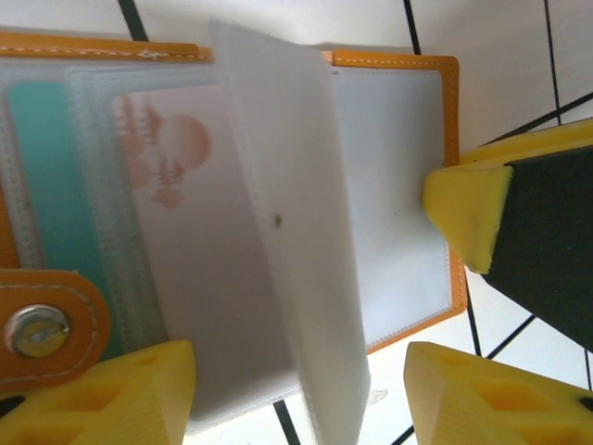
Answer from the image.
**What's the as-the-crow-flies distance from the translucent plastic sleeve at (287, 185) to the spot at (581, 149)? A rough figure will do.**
About 3 inches.

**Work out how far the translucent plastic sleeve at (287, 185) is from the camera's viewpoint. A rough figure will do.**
About 4 inches.

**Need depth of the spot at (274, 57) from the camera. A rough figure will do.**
About 4 inches.

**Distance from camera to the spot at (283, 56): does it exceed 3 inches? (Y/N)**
Y.

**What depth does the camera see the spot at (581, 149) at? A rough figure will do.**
About 3 inches.

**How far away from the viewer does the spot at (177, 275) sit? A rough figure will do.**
About 4 inches.

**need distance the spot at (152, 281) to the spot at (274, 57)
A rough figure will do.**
About 3 inches.

